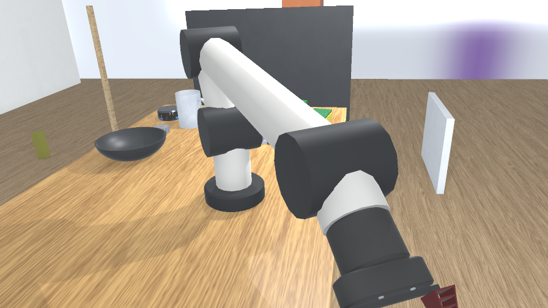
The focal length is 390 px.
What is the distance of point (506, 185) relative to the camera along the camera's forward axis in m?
2.515

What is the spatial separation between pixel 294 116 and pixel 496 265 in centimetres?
177.4

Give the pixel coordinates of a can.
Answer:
(167, 113)

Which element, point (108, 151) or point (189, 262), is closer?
point (189, 262)

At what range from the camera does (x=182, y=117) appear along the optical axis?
124.6 cm

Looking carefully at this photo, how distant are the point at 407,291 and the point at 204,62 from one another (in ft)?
1.715

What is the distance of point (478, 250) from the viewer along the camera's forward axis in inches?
75.36

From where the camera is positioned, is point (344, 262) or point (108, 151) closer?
point (344, 262)

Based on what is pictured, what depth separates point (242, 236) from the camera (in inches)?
27.28

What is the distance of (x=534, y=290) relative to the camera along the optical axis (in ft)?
5.430

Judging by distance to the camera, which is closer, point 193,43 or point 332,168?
point 332,168

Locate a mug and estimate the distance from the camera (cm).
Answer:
(188, 107), 123.1 cm

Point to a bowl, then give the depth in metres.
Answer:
[131,142], 1.116 metres

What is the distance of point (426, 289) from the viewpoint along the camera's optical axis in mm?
370

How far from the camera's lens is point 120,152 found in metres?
0.963

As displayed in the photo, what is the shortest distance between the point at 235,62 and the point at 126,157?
0.491 m

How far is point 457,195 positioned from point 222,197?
208.7 cm

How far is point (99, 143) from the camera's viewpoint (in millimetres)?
1043

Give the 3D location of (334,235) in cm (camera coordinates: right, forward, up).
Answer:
(6.0, 37.9, -8.0)

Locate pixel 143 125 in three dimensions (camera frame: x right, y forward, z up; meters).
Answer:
(-0.441, 1.308, 0.096)
